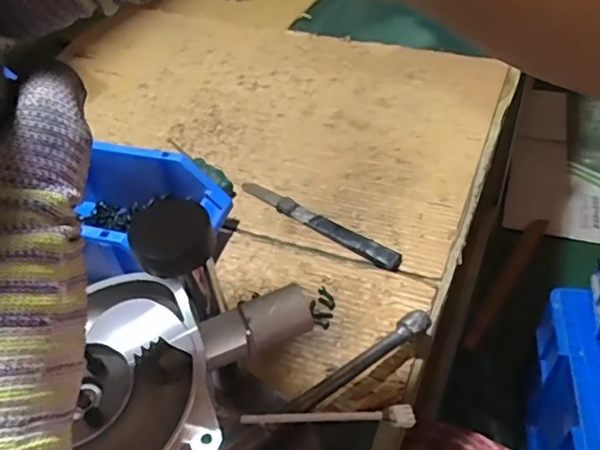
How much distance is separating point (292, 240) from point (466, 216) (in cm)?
17.1

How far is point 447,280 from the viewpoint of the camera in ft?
1.546

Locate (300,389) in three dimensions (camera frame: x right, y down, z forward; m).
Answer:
(0.001, 0.122, 0.404)

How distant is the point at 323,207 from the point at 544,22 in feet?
1.148

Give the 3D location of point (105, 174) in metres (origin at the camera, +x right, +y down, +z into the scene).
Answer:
(-0.189, -0.049, 0.539)

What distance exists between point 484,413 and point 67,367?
1.117 m

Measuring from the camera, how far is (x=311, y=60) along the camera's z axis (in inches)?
31.03

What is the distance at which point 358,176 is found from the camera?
58.3 centimetres

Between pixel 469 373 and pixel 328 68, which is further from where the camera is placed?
pixel 469 373

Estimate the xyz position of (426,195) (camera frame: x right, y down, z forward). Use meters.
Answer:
(0.128, -0.030, 0.546)

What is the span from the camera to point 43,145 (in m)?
0.151

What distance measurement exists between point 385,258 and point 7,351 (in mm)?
380

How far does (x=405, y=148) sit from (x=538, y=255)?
3.212ft

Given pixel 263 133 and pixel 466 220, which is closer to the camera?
pixel 466 220

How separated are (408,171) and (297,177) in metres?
0.119

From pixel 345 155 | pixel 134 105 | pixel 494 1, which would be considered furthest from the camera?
pixel 134 105

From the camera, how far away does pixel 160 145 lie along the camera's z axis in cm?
65.1

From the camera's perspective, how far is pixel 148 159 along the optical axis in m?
0.508

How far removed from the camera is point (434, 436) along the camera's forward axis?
1.855ft

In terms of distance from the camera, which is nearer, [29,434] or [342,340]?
[29,434]

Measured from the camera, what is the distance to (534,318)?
1.327m

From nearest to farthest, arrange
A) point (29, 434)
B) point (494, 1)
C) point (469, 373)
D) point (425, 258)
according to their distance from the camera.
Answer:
point (29, 434) < point (494, 1) < point (425, 258) < point (469, 373)

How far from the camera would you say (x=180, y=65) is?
0.810m
